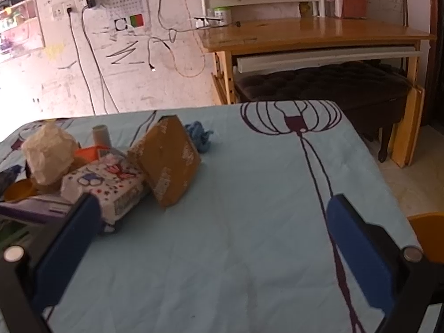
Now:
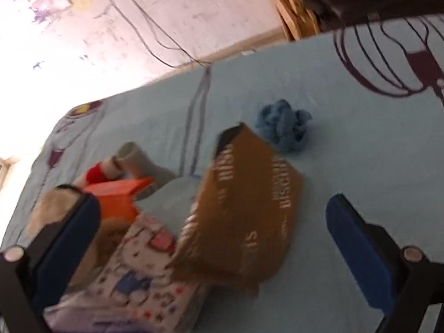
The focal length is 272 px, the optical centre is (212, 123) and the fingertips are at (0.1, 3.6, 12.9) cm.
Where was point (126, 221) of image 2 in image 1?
[91, 159]
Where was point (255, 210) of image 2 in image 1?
[172, 155]
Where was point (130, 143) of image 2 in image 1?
[102, 125]
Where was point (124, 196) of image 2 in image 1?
[92, 149]
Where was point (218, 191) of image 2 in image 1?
[157, 135]
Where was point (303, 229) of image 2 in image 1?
[196, 186]
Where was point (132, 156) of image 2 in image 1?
[102, 131]
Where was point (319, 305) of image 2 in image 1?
[202, 221]
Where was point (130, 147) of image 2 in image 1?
[102, 126]
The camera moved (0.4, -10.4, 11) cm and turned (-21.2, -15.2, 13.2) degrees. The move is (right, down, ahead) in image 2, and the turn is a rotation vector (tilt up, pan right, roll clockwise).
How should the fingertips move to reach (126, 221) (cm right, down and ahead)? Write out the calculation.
Match in image 1: (91, 159)
Lens distortion: noticeable, but triangulation still works here
Corrected for the turn = (91, 159) rotated by (21.2, 15.2, -13.2) degrees = (169, 76)
Parallax in y = 76 - 221 = -145 px
Pixels from centre = 76 - 123 = -47 px
Depth = (focal length * move down - pixels from centre * move ahead) / parallax = (272 * (-10.4) - (-47) * 11) / (-145) = (-2828.8 - (-517)) / (-145) = -2311.8 / (-145) = 15.9 cm
Right of the camera ≈ -5.5 cm
Down from the camera ≈ 6.2 cm
Offset = (right, down, depth) - fingertips = (-5.5, 6.2, 15.9) - (0.1, 3.6, 12.9) = (-5.6, 2.6, 3.0) cm
If I closed now, would that point be between the fingertips? no
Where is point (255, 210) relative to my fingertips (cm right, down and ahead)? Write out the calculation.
Match in image 1: (172, 155)
Lens distortion: small
Corrected for the turn = (172, 155) rotated by (21.2, 15.2, -13.2) degrees = (241, 53)
Parallax in y = 53 - 210 = -157 px
Pixels from centre = 53 - 123 = -70 px
Depth = (focal length * move down - pixels from centre * move ahead) / parallax = (272 * (-10.4) - (-70) * 11) / (-157) = (-2828.8 - (-770)) / (-157) = -2058.8 / (-157) = 13.1 cm
Right of the camera ≈ 2.2 cm
Down from the camera ≈ 4.3 cm
Offset = (right, down, depth) - fingertips = (2.2, 4.3, 13.1) - (0.1, 3.6, 12.9) = (2.1, 0.7, 0.2) cm
If I closed now, would that point be between the fingertips? maybe
